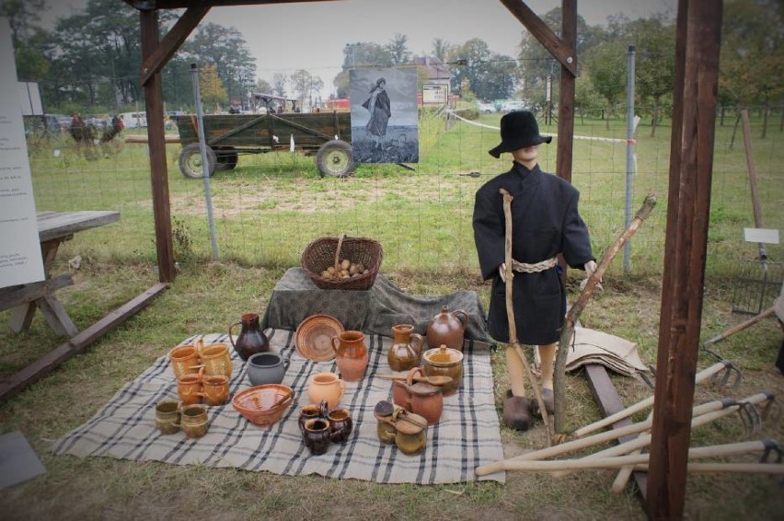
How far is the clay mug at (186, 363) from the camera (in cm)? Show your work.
Opposite edges: (171, 365), (198, 352)
True size ≈ 20.4 cm
Apparent size = √((198 − 171)² + (365 − 352)²) = 30 px
Focal length ≈ 580 px
Distance from the camera = focal length × true size ÷ apparent size = 580 × 20.4 ÷ 30 = 394.4 cm
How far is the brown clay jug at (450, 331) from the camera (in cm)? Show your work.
Opposite edges: (446, 305), (447, 347)
True size ≈ 29.2 cm
Apparent size = √((447 − 446)² + (347 − 305)²) = 42 px
Distance from the camera = focal length × true size ÷ apparent size = 580 × 29.2 ÷ 42 = 403.2 cm
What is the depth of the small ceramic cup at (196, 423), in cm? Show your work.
Opposite edges: (194, 404), (195, 438)
True size ≈ 19.7 cm
Apparent size = √((195 − 194)² + (438 − 404)²) = 34 px
Distance from the camera = focal length × true size ÷ apparent size = 580 × 19.7 ÷ 34 = 336.1 cm
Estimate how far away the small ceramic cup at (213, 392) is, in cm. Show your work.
Opposite edges: (215, 375), (215, 406)
True size ≈ 19.6 cm
Apparent size = 406 − 375 = 31 px
Distance from the camera = focal length × true size ÷ apparent size = 580 × 19.6 ÷ 31 = 366.7 cm
